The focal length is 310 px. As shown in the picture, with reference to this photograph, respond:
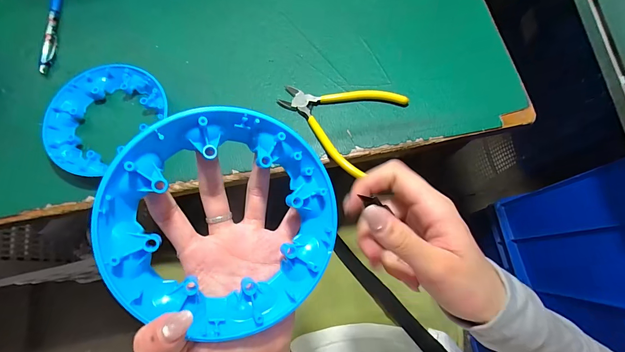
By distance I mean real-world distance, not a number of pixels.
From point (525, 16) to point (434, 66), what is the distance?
3.070ft

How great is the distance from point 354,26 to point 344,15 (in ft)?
0.068

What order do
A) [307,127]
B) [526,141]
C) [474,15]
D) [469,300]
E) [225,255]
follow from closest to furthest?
1. [469,300]
2. [225,255]
3. [307,127]
4. [474,15]
5. [526,141]

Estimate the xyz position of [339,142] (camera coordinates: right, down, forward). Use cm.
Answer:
(3.1, -3.9, 36.5)

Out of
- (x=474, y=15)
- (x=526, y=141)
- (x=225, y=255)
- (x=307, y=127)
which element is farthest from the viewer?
(x=526, y=141)

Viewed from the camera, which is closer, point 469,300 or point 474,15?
point 469,300

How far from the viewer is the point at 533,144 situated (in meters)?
1.035

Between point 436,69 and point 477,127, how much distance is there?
0.288 ft

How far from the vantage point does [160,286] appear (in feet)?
0.625

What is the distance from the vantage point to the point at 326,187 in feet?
0.701

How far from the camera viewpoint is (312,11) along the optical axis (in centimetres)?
42.1

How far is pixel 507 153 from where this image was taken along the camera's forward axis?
117.5 centimetres

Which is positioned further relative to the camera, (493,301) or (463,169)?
(463,169)

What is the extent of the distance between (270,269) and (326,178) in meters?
0.075

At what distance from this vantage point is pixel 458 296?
0.599 feet

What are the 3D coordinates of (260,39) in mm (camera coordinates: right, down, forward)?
(-70, -182, 421)

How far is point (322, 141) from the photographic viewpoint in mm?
360

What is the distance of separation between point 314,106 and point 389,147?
0.101m

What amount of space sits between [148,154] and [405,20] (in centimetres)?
36.5

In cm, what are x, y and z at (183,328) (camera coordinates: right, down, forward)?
(-6.5, 7.6, 15.7)

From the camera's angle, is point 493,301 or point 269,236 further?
point 269,236

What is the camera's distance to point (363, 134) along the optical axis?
367 millimetres

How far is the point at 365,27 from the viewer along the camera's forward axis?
0.411 m
